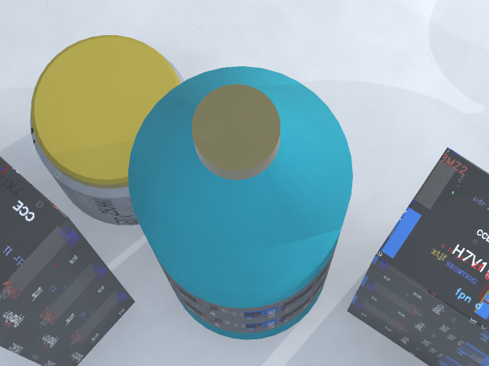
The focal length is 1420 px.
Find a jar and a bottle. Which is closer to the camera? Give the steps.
Jar: pixel (97, 119), depth ≈ 69.0 cm
Bottle: pixel (242, 197), depth ≈ 50.5 cm
Compare the depths: 50.5 < 69.0
Closer to the camera: bottle
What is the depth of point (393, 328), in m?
0.727
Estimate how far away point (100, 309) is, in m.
0.707
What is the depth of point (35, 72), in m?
0.807
